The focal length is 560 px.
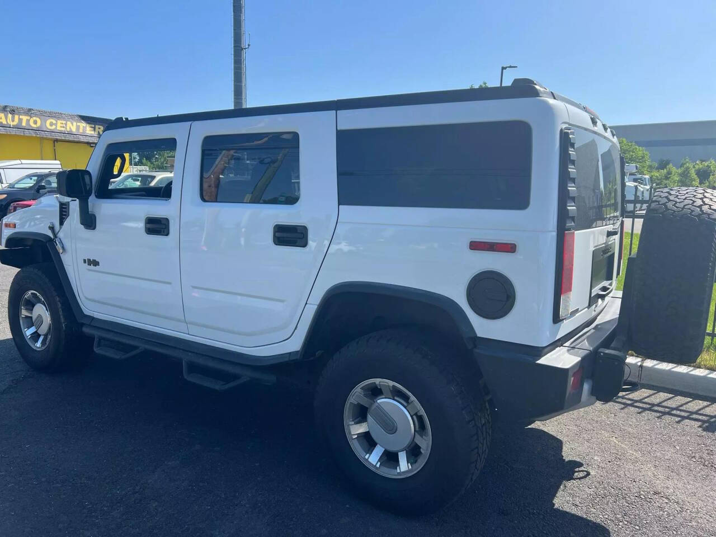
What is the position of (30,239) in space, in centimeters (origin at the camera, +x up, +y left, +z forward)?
(25, 285, 491)

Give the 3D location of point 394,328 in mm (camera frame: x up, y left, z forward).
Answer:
(-329, -200, 3121)

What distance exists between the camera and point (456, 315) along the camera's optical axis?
2.72 metres

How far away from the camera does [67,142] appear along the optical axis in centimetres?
2642

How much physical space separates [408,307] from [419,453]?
2.51ft

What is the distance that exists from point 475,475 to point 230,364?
65.5 inches

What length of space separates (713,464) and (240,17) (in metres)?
10.1

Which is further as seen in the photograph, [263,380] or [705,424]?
[705,424]

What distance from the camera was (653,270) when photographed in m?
2.96

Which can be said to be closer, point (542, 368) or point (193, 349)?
point (542, 368)

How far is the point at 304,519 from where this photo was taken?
9.75 feet

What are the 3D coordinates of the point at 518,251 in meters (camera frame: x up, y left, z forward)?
(0.07, -0.72, 2.55)

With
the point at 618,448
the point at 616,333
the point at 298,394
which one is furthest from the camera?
the point at 298,394

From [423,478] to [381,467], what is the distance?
269mm

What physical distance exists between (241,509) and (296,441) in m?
0.84

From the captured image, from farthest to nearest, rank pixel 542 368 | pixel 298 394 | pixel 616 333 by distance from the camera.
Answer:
pixel 298 394 → pixel 616 333 → pixel 542 368

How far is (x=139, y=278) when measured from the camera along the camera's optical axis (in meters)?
4.05

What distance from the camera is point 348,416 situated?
122 inches

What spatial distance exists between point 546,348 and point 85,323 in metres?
3.61

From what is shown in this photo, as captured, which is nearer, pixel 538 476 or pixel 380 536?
pixel 380 536

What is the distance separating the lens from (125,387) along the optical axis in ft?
15.4

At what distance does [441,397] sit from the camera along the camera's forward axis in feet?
8.99

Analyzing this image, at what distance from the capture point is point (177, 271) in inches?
149
